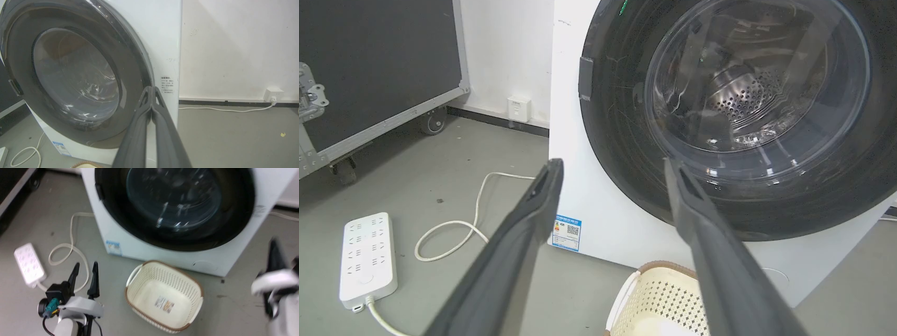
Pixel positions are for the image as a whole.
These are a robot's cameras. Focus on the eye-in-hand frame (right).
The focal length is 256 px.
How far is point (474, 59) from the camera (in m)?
1.06
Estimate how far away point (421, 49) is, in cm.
83.0
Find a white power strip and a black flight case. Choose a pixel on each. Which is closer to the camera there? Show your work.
White power strip: at (369, 260), depth ≈ 53.6 cm
Black flight case: at (363, 45), depth ≈ 64.2 cm
Compare the depths: 53.6 < 64.2
Closer to the camera: white power strip
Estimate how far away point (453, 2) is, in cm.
91.0
